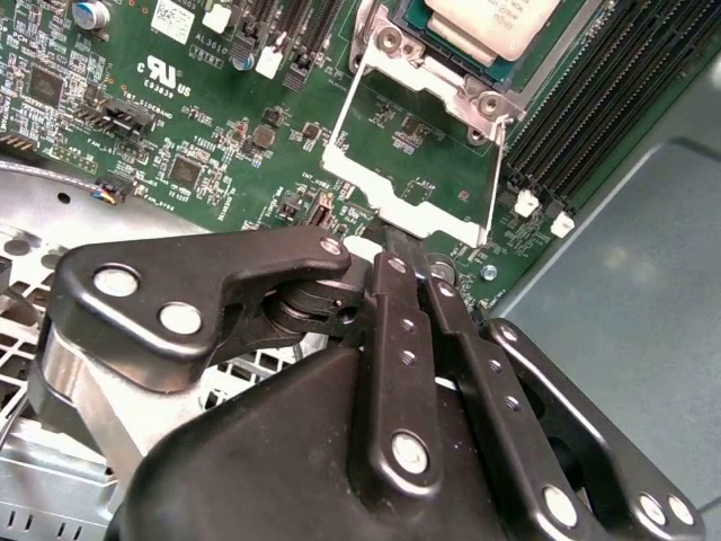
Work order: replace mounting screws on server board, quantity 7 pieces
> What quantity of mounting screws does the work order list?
7 pieces
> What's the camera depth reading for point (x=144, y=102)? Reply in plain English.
From where the picture was taken, point (x=144, y=102) is about 175mm away.
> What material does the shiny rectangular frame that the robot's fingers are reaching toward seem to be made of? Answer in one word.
Metal
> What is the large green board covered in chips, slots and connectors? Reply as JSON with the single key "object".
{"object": "circuit board"}
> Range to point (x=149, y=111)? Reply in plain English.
Judging by eye, point (x=149, y=111) is 177mm from the camera.
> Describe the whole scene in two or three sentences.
A black robotic hand with jointed fingers reaches over a green circuit board, close to a shiny wire-and-plate frame beside a processor. Long black slots run along the right side of the board, and small chips and connectors cover the left. Perforated metal shows at the lower left, and a plain grey surface lies to the right.
